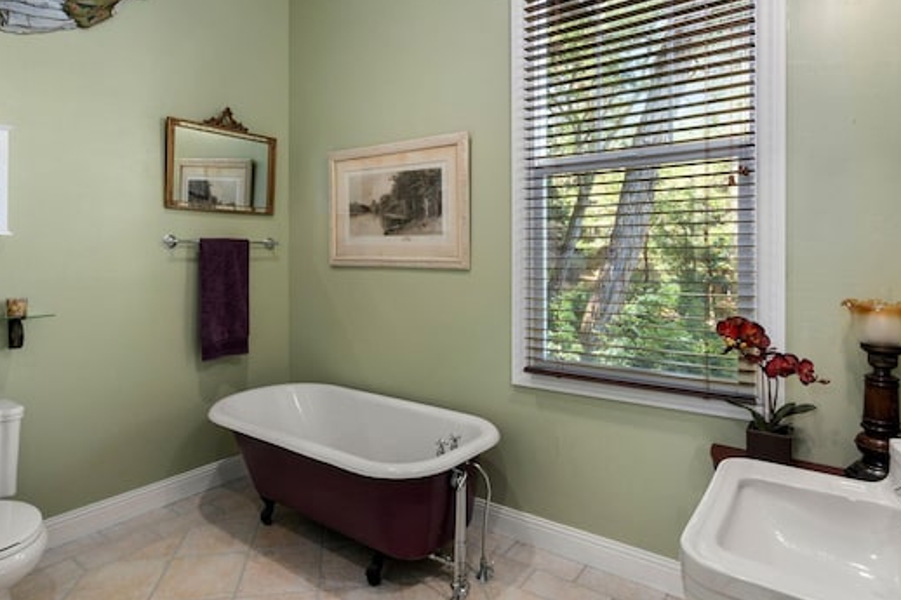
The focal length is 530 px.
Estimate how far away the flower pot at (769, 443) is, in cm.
167.6
